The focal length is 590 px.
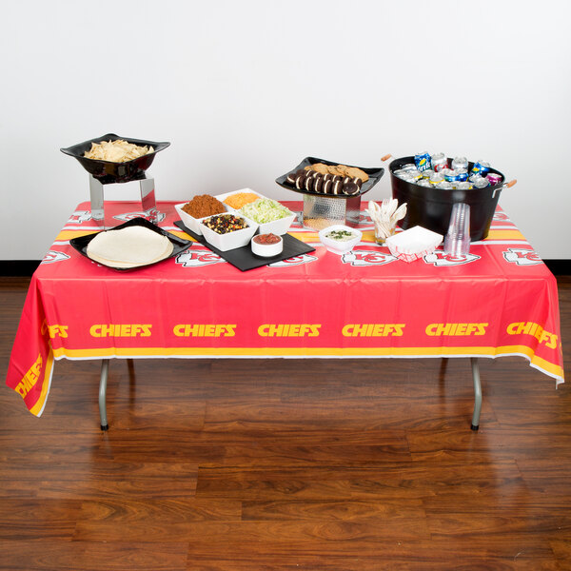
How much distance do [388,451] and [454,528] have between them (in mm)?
394

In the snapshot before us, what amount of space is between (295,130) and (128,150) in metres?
1.09

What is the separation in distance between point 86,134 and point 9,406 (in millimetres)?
1479

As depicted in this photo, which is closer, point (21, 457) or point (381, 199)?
point (21, 457)

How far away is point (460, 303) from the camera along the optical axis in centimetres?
208

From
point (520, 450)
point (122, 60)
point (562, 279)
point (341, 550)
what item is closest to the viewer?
point (341, 550)

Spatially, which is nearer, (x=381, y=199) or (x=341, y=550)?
(x=341, y=550)

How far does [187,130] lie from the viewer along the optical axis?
3148 millimetres

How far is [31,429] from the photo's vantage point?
2383mm

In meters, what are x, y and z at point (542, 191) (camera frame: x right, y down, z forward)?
(1.48, -0.54, 3.37)

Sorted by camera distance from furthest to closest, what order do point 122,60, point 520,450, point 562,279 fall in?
point 562,279 > point 122,60 > point 520,450

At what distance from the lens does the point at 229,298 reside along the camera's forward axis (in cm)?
207

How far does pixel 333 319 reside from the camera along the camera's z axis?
212 centimetres

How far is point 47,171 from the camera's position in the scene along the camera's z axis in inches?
128

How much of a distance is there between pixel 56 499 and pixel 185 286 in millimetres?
883

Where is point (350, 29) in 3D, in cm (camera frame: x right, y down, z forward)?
(33, -128, 294)

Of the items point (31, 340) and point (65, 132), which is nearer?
point (31, 340)

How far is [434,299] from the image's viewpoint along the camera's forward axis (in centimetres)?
208

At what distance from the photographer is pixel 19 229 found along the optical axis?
11.2 ft

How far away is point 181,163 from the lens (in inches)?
127

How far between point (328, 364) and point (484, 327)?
2.87 ft

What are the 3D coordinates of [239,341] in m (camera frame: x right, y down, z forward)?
(-0.17, 0.21, 2.17)

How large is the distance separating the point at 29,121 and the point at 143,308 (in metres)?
1.63
